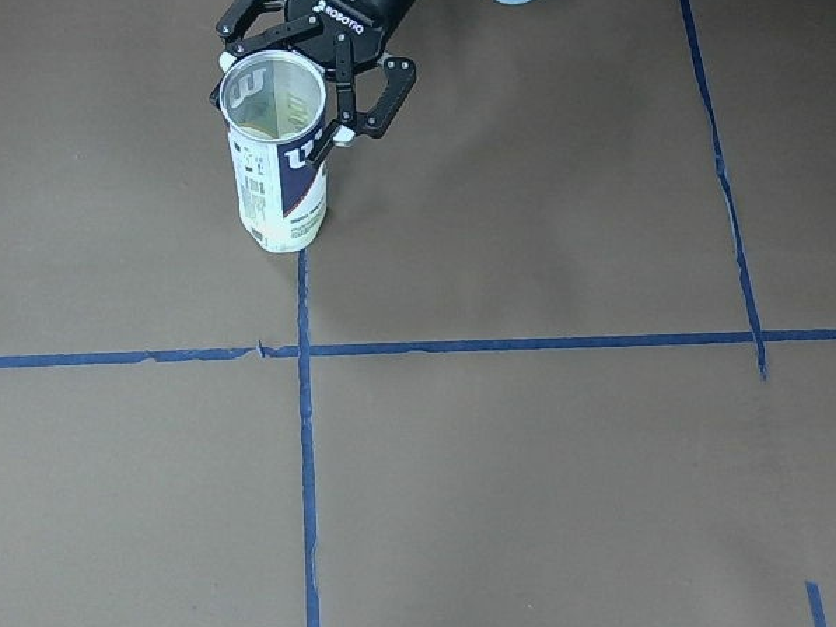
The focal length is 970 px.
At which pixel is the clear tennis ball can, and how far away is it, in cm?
(273, 101), 76.4 cm
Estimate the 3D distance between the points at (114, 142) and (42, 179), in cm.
7.4
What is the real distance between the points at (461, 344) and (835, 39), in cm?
52.3
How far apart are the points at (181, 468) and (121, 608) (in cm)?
11.3
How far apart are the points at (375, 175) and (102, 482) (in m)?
0.36
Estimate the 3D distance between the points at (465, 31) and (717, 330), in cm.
38.1
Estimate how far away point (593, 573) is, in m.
0.77
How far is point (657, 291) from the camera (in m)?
0.88
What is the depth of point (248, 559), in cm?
76.1
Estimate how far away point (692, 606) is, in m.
0.76
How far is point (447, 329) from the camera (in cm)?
84.6
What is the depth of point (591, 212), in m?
0.90
